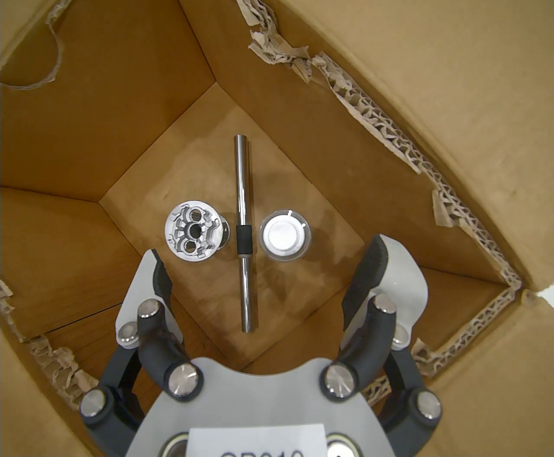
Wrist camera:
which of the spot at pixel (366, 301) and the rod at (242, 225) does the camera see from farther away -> The rod at (242, 225).
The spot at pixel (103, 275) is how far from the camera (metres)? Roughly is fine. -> 0.20 metres.
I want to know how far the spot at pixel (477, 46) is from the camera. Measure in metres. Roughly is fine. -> 0.08 metres.
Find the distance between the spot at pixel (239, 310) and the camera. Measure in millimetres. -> 256 millimetres.
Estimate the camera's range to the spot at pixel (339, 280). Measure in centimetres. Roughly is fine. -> 24 centimetres.
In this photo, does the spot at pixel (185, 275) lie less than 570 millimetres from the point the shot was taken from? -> Yes.
